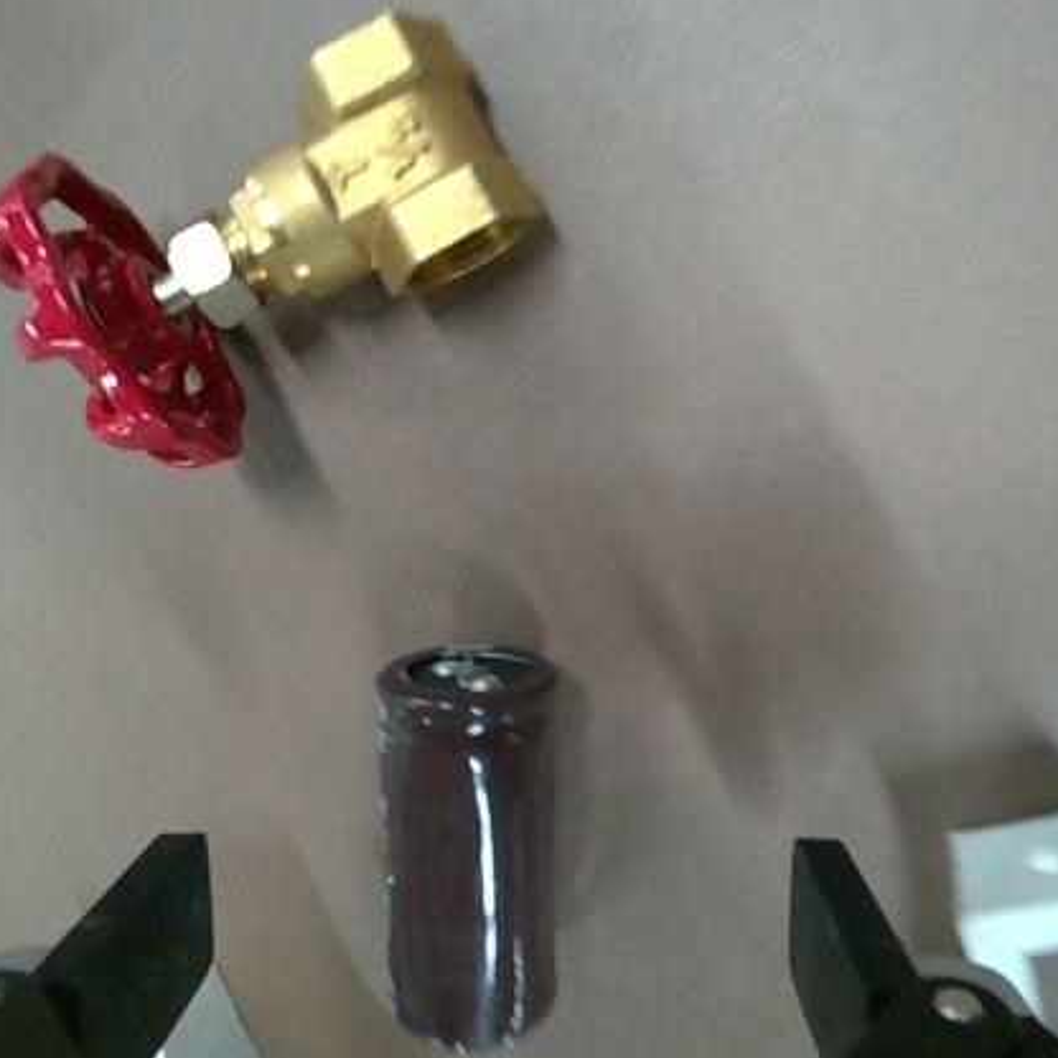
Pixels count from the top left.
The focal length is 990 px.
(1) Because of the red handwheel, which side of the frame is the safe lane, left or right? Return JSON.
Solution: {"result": "right"}
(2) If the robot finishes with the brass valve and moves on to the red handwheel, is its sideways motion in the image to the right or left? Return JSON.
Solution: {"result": "left"}
